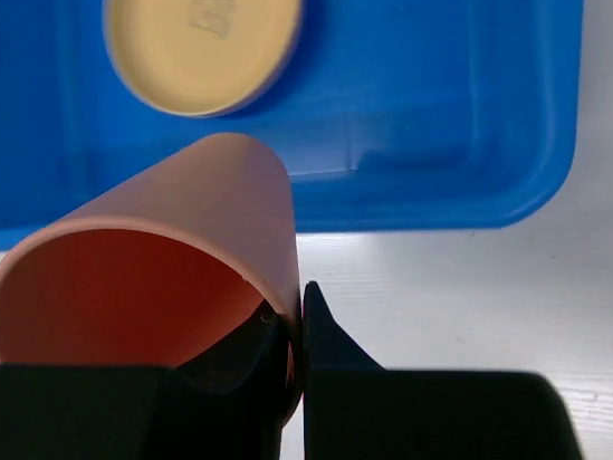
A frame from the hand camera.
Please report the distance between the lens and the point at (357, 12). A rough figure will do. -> 0.40 m.
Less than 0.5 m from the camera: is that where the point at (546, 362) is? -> Yep.
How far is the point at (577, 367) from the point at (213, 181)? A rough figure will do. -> 0.36 m.
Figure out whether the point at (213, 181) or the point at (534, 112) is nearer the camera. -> The point at (213, 181).
